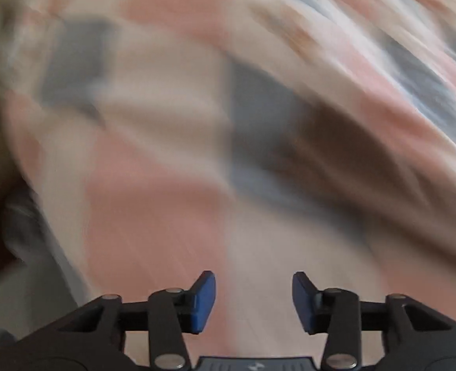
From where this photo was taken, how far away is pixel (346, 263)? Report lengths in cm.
21.6cm
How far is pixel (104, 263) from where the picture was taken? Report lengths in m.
0.223m
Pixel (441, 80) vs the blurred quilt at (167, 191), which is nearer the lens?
The blurred quilt at (167, 191)
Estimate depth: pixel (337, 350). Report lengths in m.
0.059m
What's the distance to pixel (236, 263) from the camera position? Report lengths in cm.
21.9cm
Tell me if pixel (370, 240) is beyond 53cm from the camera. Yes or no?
No
